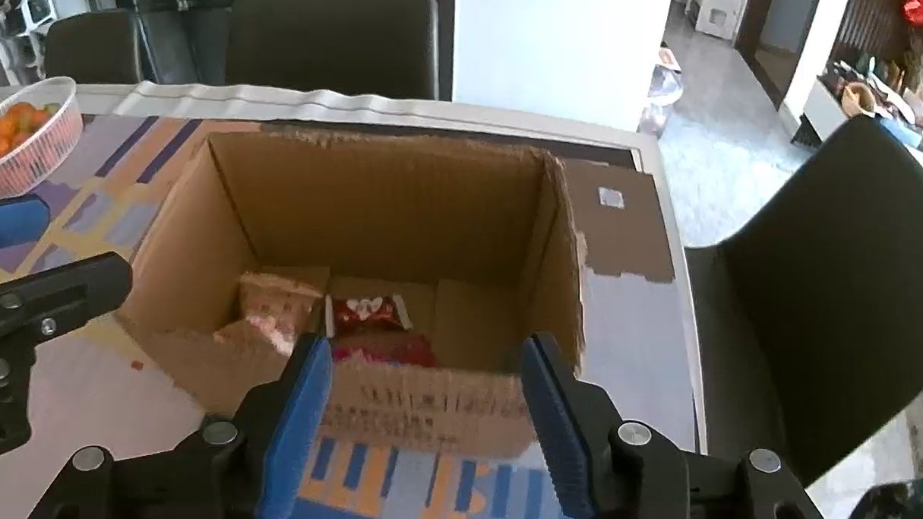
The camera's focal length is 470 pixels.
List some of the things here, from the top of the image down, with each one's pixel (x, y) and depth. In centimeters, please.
- dark gray chair: [98, 47], 71.8 cm
- brown cardboard box: [487, 246], 34.0 cm
- red snack packet: [344, 316], 34.6 cm
- red snack packet: [412, 348], 33.9 cm

